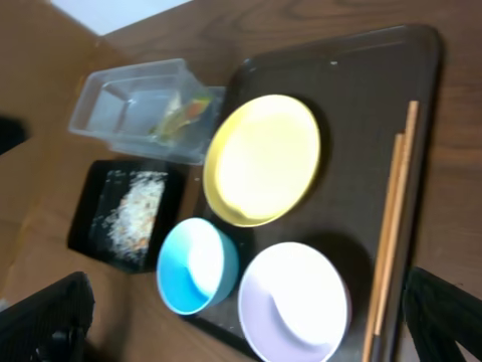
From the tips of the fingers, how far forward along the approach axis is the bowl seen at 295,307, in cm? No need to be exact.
19 cm
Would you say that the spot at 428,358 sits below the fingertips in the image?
yes
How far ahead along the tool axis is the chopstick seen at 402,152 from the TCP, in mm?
246 mm
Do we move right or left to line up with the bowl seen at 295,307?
right
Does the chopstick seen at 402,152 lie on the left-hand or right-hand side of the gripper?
right
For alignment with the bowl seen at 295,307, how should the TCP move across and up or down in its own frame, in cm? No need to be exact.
right: 6 cm; down: 20 cm
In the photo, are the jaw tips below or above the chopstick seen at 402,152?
below
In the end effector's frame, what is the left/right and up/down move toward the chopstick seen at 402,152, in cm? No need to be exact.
right: 16 cm; down: 4 cm
